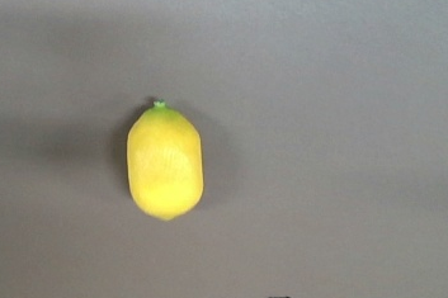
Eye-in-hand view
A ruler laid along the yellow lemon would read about 8.8 centimetres.
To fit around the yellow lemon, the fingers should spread 5.3 centimetres.
